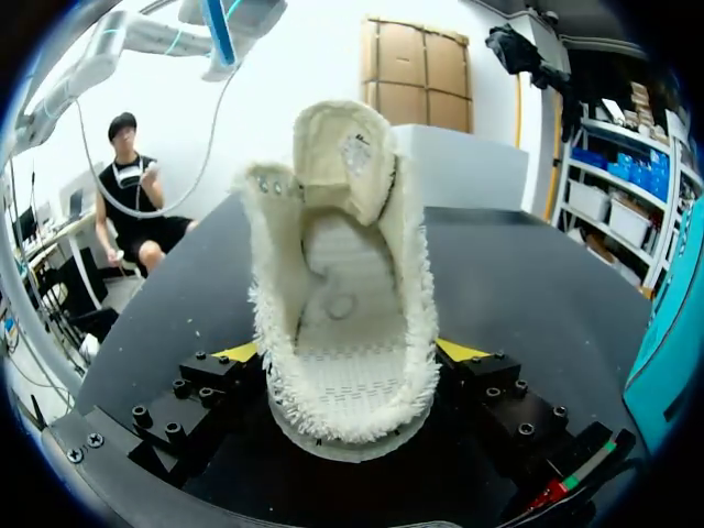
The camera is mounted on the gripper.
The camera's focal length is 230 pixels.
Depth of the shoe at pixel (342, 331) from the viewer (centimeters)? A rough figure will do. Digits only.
13
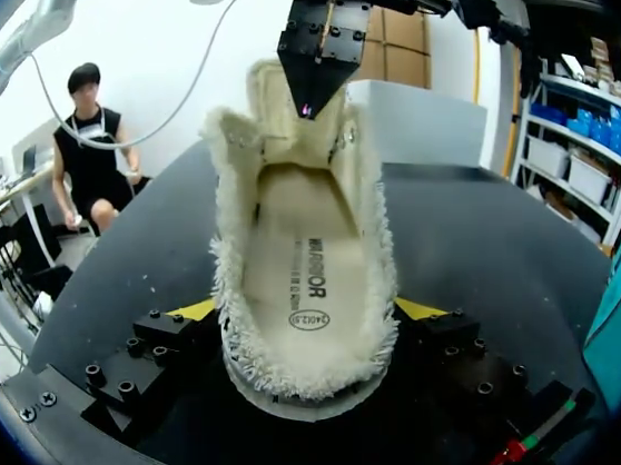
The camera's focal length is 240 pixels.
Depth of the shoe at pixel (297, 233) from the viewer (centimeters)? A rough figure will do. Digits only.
15
